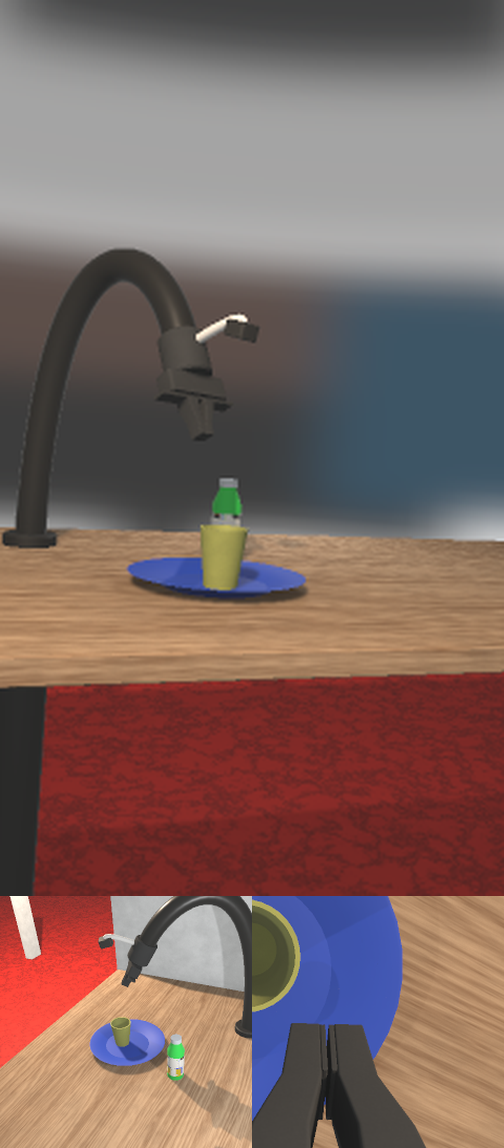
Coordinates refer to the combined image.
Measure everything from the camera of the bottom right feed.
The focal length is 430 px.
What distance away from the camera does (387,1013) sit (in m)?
0.34

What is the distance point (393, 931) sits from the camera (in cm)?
32.7

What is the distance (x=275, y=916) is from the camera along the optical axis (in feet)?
0.79

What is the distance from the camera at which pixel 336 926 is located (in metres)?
0.33
